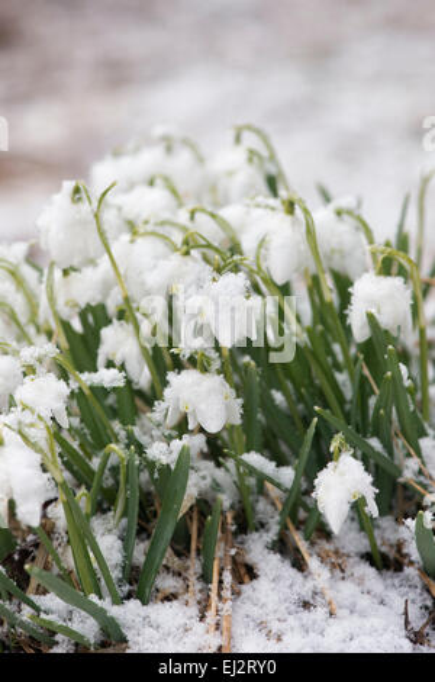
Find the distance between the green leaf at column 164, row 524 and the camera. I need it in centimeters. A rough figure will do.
approx. 33 centimeters
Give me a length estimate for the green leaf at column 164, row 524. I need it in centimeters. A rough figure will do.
approx. 5 centimeters
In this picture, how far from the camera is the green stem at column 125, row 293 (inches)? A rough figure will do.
approx. 14 inches
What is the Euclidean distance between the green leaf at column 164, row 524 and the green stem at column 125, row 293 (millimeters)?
approx. 73 millimeters
